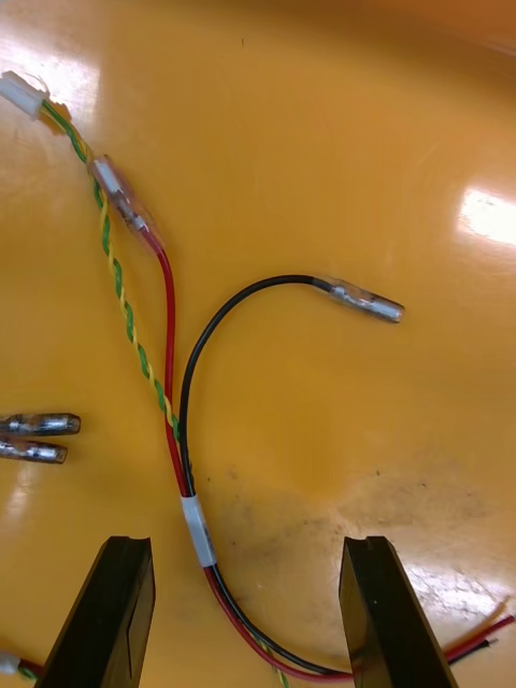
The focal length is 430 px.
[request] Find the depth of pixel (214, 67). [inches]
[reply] 3.6 in from the camera.
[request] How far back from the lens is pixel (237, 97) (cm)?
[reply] I'd say 9.3 cm.
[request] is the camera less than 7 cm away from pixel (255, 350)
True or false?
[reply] false
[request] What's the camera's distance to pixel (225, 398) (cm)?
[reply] Around 11.0 cm.
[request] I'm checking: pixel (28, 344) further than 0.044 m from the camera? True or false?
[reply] true
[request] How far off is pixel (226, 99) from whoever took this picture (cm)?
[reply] Somewhere near 9.3 cm.
